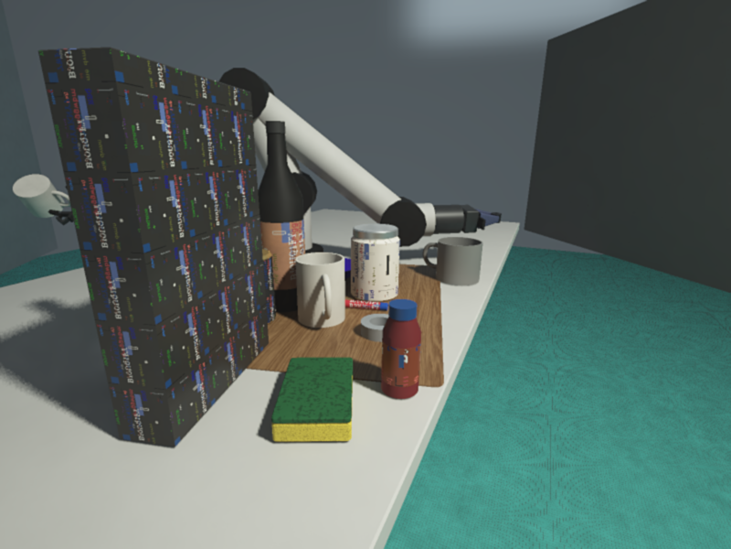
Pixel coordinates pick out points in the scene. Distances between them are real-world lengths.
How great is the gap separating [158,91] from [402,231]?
61.6 cm

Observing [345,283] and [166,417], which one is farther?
[345,283]

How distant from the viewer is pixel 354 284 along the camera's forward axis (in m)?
0.711

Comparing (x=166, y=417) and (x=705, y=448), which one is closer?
(x=166, y=417)

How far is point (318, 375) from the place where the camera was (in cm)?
42.6

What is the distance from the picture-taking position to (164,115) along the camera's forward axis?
319 mm

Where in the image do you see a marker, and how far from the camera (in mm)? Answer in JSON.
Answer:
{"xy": [366, 305], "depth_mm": 671}

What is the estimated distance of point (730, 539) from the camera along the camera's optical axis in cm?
116.8

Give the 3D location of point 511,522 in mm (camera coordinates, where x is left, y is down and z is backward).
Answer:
(-448, 762, -1216)

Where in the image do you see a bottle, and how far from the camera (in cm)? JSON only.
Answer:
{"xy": [401, 350], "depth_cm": 41.4}

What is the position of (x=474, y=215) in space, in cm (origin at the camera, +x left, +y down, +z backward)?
(-25.1, -13.5, -90.8)

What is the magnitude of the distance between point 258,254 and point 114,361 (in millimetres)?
206

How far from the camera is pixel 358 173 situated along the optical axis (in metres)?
0.869

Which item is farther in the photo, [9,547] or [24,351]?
[24,351]

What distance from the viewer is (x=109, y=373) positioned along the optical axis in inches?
13.66

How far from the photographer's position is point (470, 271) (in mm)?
797

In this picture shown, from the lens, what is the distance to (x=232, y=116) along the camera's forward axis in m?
0.422

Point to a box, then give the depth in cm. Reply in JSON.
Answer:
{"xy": [162, 231], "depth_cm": 32.4}

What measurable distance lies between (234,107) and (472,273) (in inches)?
21.61

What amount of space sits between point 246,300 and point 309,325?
0.150 m
